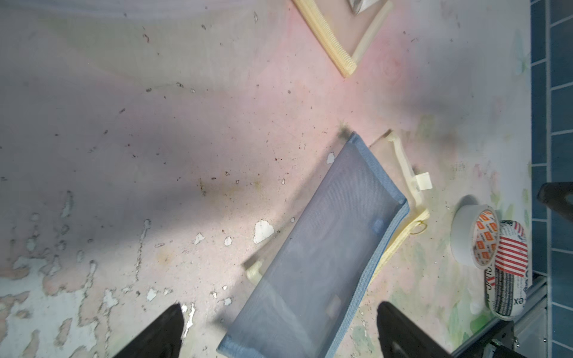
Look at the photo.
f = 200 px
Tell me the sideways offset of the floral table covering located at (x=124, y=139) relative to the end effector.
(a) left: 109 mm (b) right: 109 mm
a
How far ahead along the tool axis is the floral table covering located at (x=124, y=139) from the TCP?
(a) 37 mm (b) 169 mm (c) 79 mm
c
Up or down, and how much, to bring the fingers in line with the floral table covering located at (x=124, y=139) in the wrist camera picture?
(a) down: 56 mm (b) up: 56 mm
b
